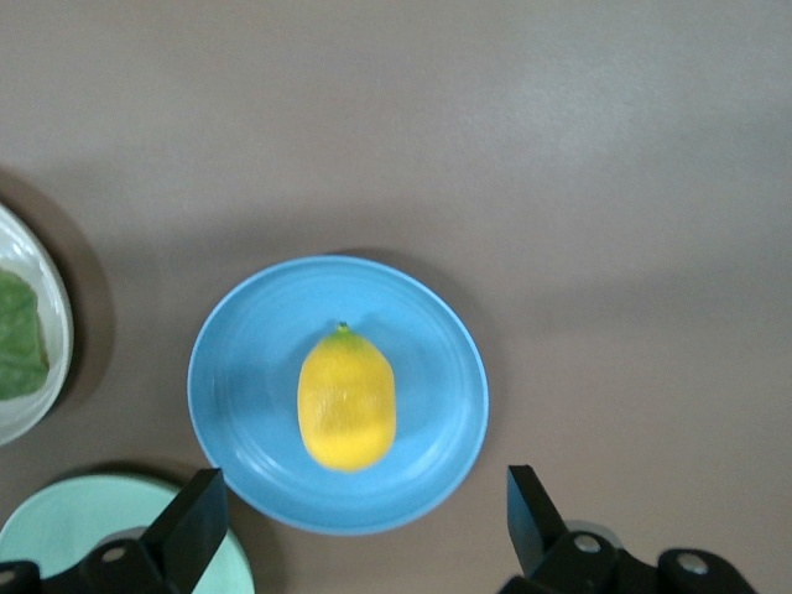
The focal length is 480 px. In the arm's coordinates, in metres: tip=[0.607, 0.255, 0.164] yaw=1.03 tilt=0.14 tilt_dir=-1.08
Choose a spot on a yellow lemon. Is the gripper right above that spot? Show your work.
Yellow lemon: pixel (348, 399)
Spot straight below the gripper: (397, 333)
Offset right in the picture ~ -0.026 m
Offset up in the picture ~ -0.024 m
Picture right, in the arm's axes = (cos(yaw), sin(yaw)) = (cos(1.03), sin(1.03)) = (0.515, 0.857)
Picture up, in the arm's axes = (-sin(yaw), cos(yaw)) = (-0.857, 0.515)
Move = offset right * picture right + offset up * picture up = -0.026 * (0.515, 0.857) + (-0.024) * (-0.857, 0.515) = (0.007, -0.035) m
New position = tip + move = (0.607, 0.255) + (0.007, -0.035) = (0.614, 0.220) m
Length of the move = sqrt(0.007**2 + (-0.035)**2) = 0.036 m
Lined up (within 0.02 m)? 0.036 >= 0.02, so no
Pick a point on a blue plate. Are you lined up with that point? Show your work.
Blue plate: pixel (249, 373)
Spot straight below the gripper: (397, 333)
Offset right in the picture ~ -0.102 m
Offset up in the picture ~ -0.029 m
Picture right, in the arm's axes = (cos(yaw), sin(yaw)) = (cos(1.03), sin(1.03)) = (0.515, 0.857)
Picture up, in the arm's axes = (-sin(yaw), cos(yaw)) = (-0.857, 0.515)
Move = offset right * picture right + offset up * picture up = -0.102 * (0.515, 0.857) + (-0.029) * (-0.857, 0.515) = (-0.028, -0.102) m
New position = tip + move = (0.607, 0.255) + (-0.028, -0.102) = (0.579, 0.153) m
Length of the move = sqrt((-0.028)**2 + (-0.102)**2) = 0.106 m
Lined up (within 0.02 m)? 0.106 >= 0.02, so no
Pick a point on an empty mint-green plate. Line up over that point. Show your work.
Empty mint-green plate: pixel (74, 538)
Spot straight below the gripper: (397, 333)
Offset right in the picture ~ -0.253 m
Offset up in the picture ~ -0.169 m
Picture right, in the arm's axes = (cos(yaw), sin(yaw)) = (cos(1.03), sin(1.03)) = (0.515, 0.857)
Picture up, in the arm's axes = (-sin(yaw), cos(yaw)) = (-0.857, 0.515)
Move = offset right * picture right + offset up * picture up = -0.253 * (0.515, 0.857) + (-0.169) * (-0.857, 0.515) = (0.015, -0.304) m
New position = tip + move = (0.607, 0.255) + (0.015, -0.304) = (0.622, -0.049) m
Length of the move = sqrt(0.015**2 + (-0.304)**2) = 0.304 m
Lined up already (within 0.02 m)? 0.304 >= 0.02, so no
